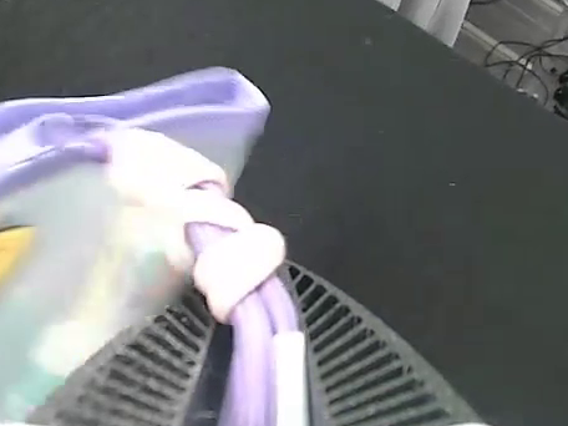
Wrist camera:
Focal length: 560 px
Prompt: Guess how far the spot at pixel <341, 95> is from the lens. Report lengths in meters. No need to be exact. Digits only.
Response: 0.41

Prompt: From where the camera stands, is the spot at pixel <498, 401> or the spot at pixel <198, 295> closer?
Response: spot at pixel <198, 295>

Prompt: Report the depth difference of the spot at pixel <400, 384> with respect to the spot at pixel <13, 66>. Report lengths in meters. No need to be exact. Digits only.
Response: -0.29

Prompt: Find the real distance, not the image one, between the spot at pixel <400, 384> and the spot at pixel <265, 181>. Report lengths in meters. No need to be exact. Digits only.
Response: 0.29

